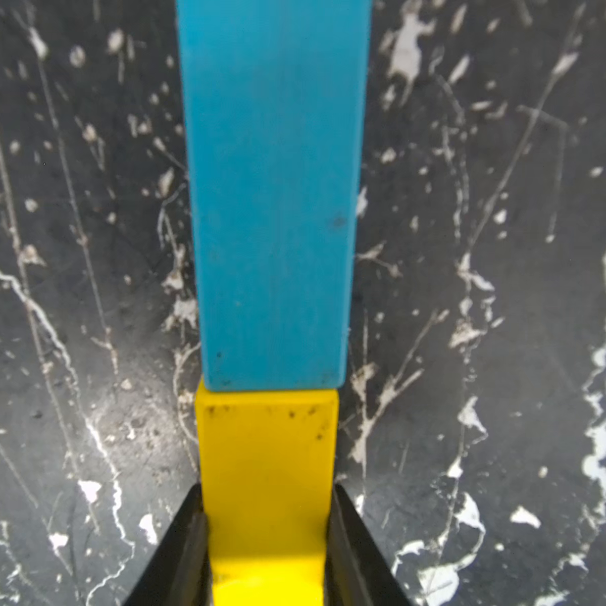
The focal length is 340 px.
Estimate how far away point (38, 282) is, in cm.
7.6
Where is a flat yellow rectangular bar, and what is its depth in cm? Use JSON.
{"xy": [266, 452], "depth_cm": 7.3}
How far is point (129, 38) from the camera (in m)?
0.063
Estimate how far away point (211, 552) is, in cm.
7.8
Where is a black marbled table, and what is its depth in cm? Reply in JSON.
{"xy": [10, 261], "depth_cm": 7.5}
